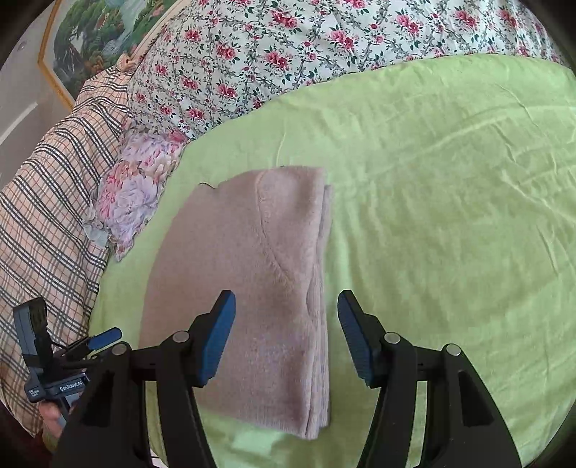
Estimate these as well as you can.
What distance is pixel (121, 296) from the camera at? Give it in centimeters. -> 38.2 centimeters
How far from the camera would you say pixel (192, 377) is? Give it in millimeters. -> 60 millimeters
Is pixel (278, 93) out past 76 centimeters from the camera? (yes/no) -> no
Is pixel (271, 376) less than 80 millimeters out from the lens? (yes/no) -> no
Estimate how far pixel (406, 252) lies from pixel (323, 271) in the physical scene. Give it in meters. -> 0.076 meters
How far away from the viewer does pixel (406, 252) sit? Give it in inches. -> 6.7 inches
